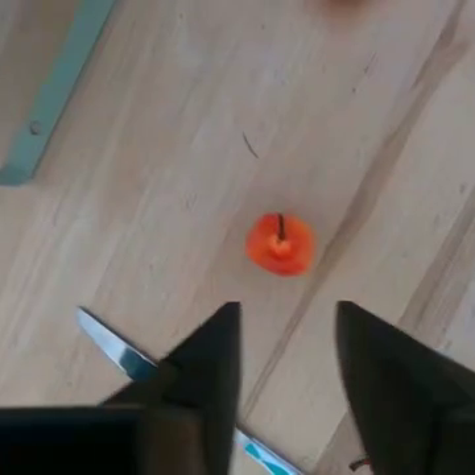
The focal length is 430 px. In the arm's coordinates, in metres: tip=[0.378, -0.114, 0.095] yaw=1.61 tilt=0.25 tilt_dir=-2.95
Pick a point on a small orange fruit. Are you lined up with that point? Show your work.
Small orange fruit: at (281, 247)
Going straight down, the gripper lands at: (277, 266)
Error right in the picture ≈ 0.002 m
Error up in the picture ≈ 0.009 m
Picture right, in the arm's axes = (cos(yaw), sin(yaw)) = (cos(1.61), sin(1.61)) = (-0.039, 0.999)
Picture up, in the arm's axes = (-sin(yaw), cos(yaw)) = (-0.999, -0.039)
Move = error right · picture right + error up · picture up = 0.002 · (-0.039, 0.999) + 0.009 · (-0.999, -0.039) = (-0.009, 0.002) m
New position = tip + move = (0.378, -0.114) + (-0.009, 0.002) = (0.369, -0.112) m
Length of the move = √((-0.009)² + 0.002²) = 0.009 m
Lined up (within 0.02 m)? 0.009 < 0.02, so yes
